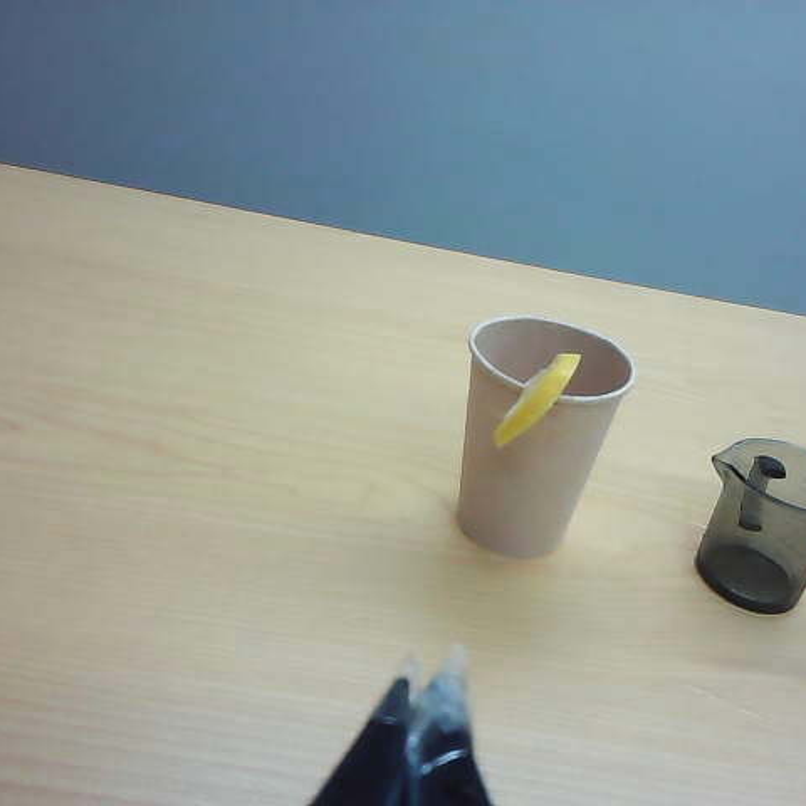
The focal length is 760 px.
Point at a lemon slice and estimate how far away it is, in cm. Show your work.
Pixel: (541, 390)
Opposite edges: (499, 447), (570, 353)
Apparent size = sqrt((570 - 499)**2 + (447 - 353)**2) = 118 px
Actual size ~ 4.5 cm
Distance = focal length * actual size / apparent size = 760 * 4.5 / 118 = 29.0 cm
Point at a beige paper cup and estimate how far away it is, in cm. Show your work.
Pixel: (519, 491)
Opposite edges: (538, 554), (554, 321)
Apparent size = sqrt((554 - 538)**2 + (554 - 321)**2) = 234 px
Actual size ~ 10.9 cm
Distance = focal length * actual size / apparent size = 760 * 10.9 / 234 = 35.4 cm
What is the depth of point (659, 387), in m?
0.539
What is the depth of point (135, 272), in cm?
54.0
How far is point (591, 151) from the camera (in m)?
0.663
